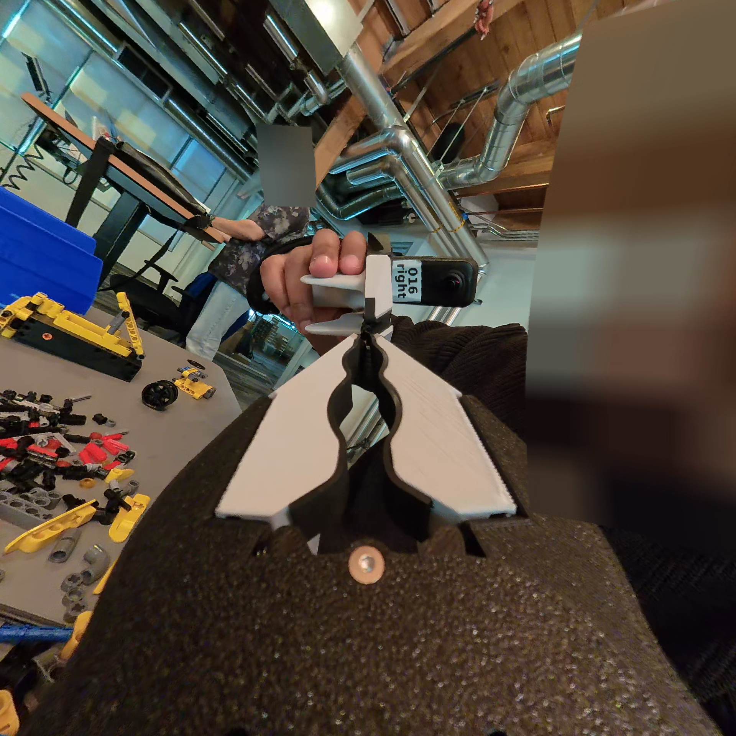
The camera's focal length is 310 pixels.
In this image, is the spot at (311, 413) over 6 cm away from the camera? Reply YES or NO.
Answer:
YES
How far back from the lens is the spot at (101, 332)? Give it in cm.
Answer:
36.4 cm
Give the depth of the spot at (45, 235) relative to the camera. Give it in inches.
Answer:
13.6 in
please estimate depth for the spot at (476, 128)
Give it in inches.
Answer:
112.9 in
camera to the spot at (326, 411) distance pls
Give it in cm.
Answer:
9.0 cm
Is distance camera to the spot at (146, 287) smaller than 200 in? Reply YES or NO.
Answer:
YES
